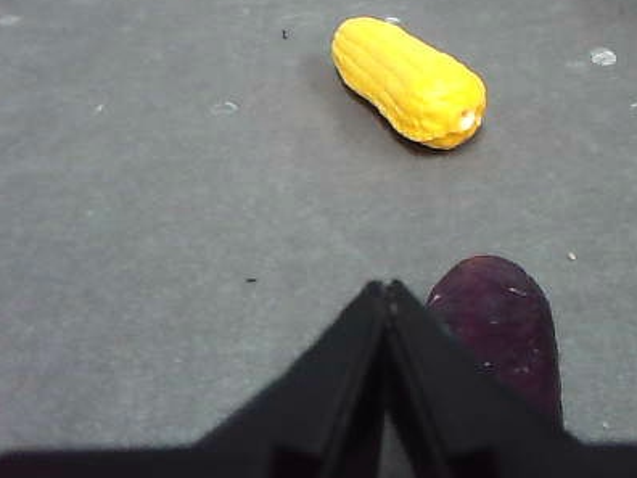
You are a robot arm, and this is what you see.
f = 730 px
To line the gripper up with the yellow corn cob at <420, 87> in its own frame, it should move 2 centimetres to the right and 2 centimetres down.
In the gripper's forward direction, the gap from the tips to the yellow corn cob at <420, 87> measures 24 centimetres.
